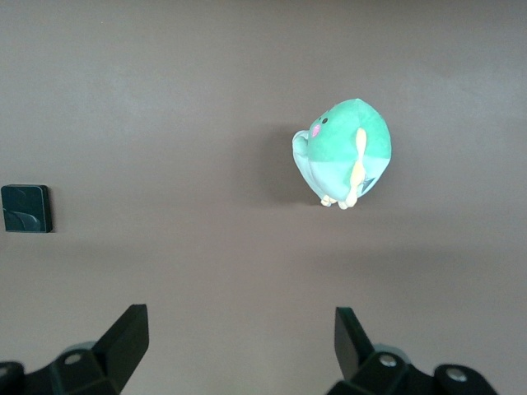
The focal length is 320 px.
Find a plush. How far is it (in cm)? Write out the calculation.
Pixel: (343, 155)
Endpoints: (320, 116), (371, 188)
Span in pixels = √((371 - 320)² + (188 - 116)²) = 88 px
Physical span ≈ 10.9 cm
Distance from the camera = focal length × physical span / span in pixels = 320 × 10.9 / 88 = 39.6 cm
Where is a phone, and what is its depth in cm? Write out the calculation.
Pixel: (25, 208)
Endpoints: (26, 185), (26, 232)
Span in pixels = 232 - 185 = 47 px
Physical span ≈ 8.3 cm
Distance from the camera = focal length × physical span / span in pixels = 320 × 8.3 / 47 = 56.5 cm
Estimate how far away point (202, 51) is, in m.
0.520
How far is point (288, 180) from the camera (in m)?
0.555
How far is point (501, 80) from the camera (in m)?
0.526
